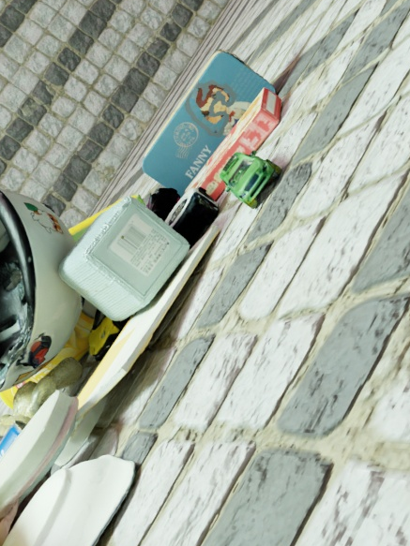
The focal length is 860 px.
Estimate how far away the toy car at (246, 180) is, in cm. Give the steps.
Edge pixels: (227, 161), (268, 189)
Real span ≈ 4.4 cm
Apparent span = √((268 - 227)² + (189 - 161)²) = 50 px
Depth = focal length × real span / apparent span = 860 × 4.4 / 50 = 75.7 cm
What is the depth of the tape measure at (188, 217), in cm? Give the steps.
Edge pixels: (210, 196), (176, 232)
Real span ≈ 5.1 cm
Apparent span = √((210 - 176)² + (232 - 196)²) = 50 px
Depth = focal length × real span / apparent span = 860 × 5.1 / 50 = 87.7 cm
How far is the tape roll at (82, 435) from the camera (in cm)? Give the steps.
Edge pixels: (105, 399), (53, 471)
Real span ≈ 8.4 cm
Apparent span = √((105 - 53)² + (471 - 399)²) = 89 px
Depth = focal length × real span / apparent span = 860 × 8.4 / 89 = 81.2 cm
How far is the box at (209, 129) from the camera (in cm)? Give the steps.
Edge pixels: (248, 66), (150, 177)
Real span ≈ 17.6 cm
Apparent span = √((248 - 150)² + (177 - 66)²) = 148 px
Depth = focal length × real span / apparent span = 860 × 17.6 / 148 = 102.3 cm
